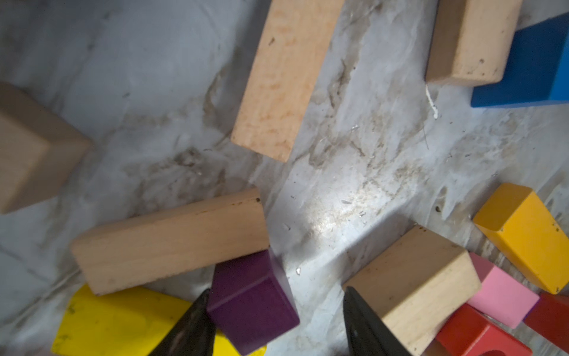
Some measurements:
Q: Break down the path from the hand to the plain wooden bar at (172,241) into its three gripper-frame parts. (in centimetres)
A: Left: 4.3 cm, then up: 3.4 cm, then back: 0.2 cm.
Q: how much distance between gripper fingers and the yellow block at (123,320)
(in centimetres)
A: 6.7 cm.
Q: How much space is there between your fingertips and the purple brick at (252,302)? (in centimetres)
A: 2.4 cm.
